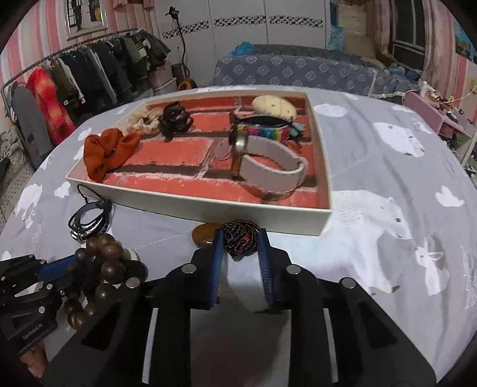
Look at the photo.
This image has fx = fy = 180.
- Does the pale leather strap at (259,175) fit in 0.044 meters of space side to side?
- no
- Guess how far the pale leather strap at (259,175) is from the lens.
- 14.9 centimeters
